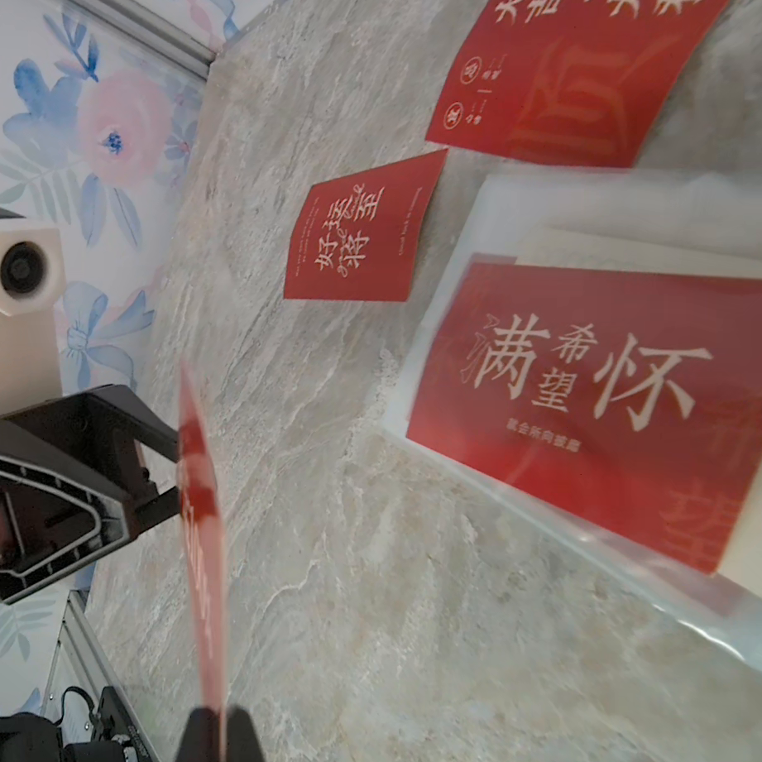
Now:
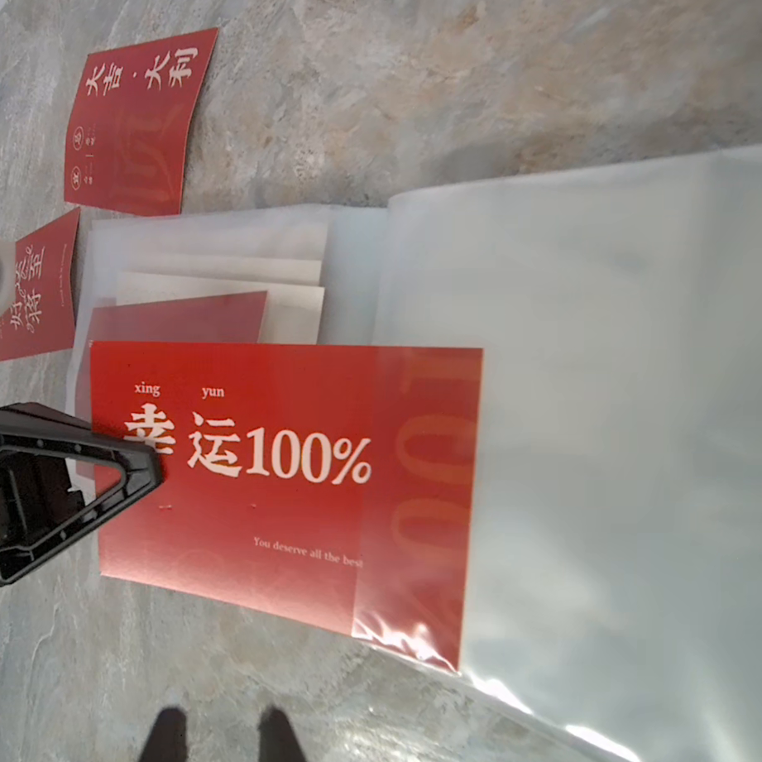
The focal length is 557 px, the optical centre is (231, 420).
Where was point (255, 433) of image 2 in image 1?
moved
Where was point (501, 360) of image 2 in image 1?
out of view
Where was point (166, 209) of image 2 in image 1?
[605, 163]
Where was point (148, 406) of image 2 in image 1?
moved
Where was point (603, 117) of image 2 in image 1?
out of view
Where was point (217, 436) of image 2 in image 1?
moved
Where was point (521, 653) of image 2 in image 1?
out of view
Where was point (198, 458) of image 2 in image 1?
moved
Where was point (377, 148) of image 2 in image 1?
out of view
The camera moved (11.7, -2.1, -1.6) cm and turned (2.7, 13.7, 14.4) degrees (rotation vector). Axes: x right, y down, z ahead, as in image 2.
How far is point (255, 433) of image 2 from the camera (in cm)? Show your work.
Match in image 1: it moved, so can't triangulate
Depth by eye: about 20.6 cm
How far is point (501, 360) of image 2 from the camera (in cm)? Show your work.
Match in image 1: out of view, so can't triangulate
Depth by eye: about 16.9 cm
